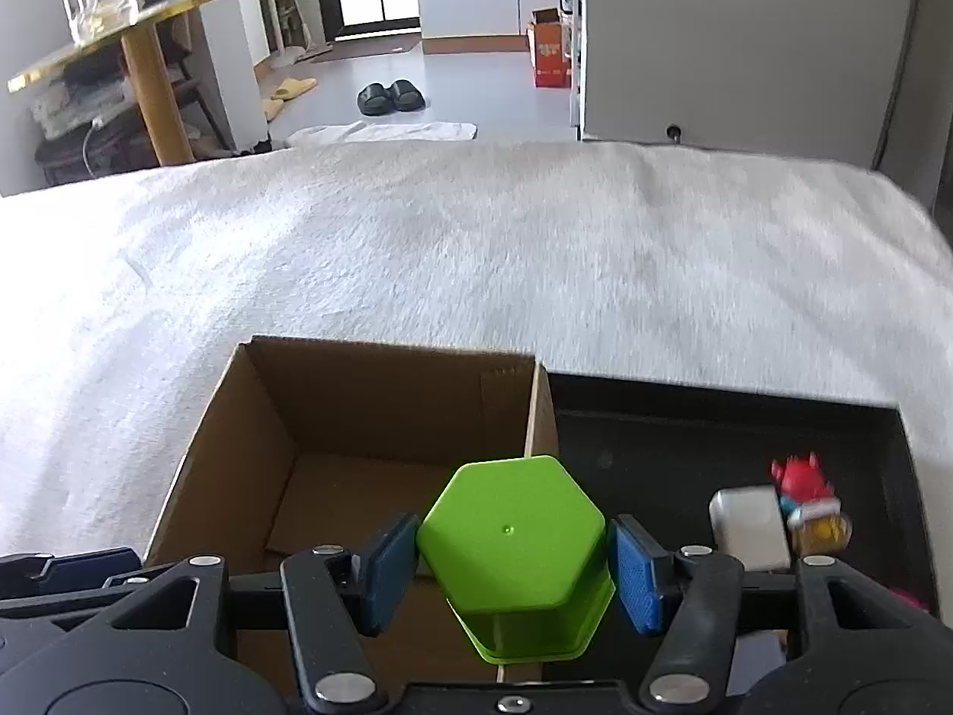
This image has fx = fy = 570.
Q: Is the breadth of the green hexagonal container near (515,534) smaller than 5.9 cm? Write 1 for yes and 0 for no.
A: 1
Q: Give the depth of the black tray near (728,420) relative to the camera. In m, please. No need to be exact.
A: The depth is 0.33 m.
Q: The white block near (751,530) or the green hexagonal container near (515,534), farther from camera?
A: The white block is more distant.
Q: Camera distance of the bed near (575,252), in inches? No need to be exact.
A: 19 in, roughly.
